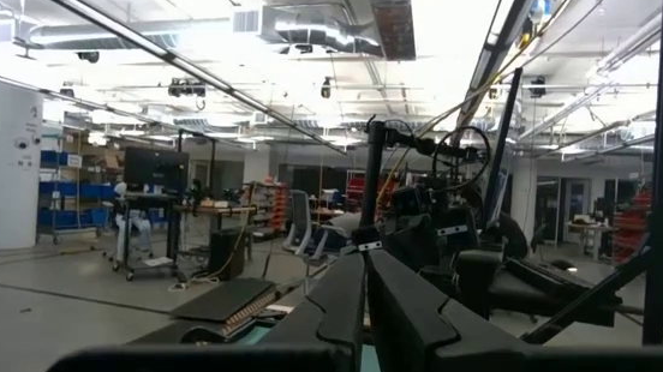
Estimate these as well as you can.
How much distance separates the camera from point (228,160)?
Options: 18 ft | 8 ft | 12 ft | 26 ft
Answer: 18 ft
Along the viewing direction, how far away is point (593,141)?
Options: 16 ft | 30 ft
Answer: 16 ft
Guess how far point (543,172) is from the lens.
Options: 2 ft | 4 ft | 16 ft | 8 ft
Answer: 16 ft
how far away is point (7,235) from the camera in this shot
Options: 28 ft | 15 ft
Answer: 15 ft
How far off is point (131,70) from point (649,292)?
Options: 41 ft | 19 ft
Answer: 19 ft
